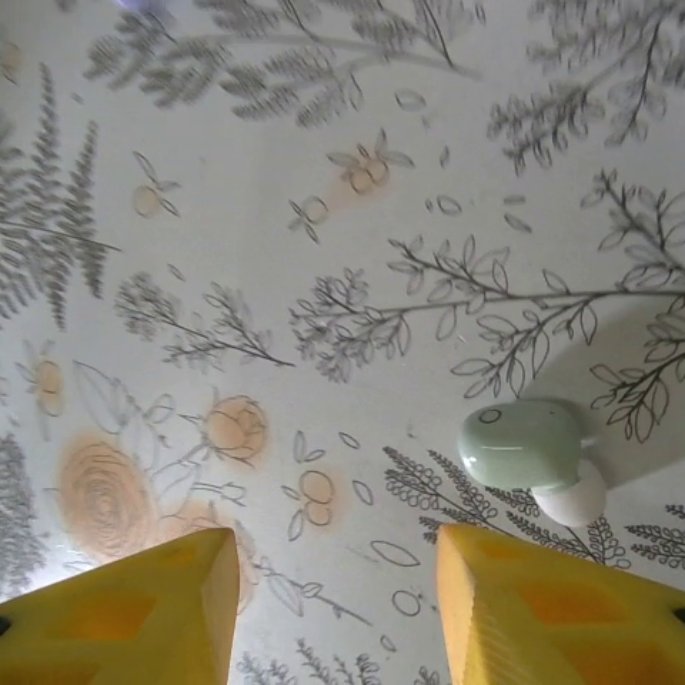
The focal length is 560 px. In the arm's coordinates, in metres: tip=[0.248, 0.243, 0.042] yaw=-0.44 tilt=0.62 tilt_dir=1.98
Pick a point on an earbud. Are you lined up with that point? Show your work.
Earbud: pixel (521, 443)
Spot straight below the gripper: (406, 498)
Offset right in the image ~ 0.026 m
Offset up in the image ~ 0.017 m
Image right, in the arm's axes = (cos(yaw), sin(yaw)) = (cos(-0.44), sin(-0.44)) = (0.905, -0.426)
Image up, in the arm's axes = (-sin(yaw), cos(yaw)) = (0.426, 0.905)
Move = offset right * image right + offset up * image up = 0.026 * (0.905, -0.426) + 0.017 * (0.426, 0.905) = (0.031, 0.004) m
New position = tip + move = (0.248, 0.243) + (0.031, 0.004) = (0.279, 0.247) m
Distance to move = sqrt(0.031**2 + 0.004**2) = 0.031 m
Lined up (within 0.02 m)? 0.031 >= 0.02, so no
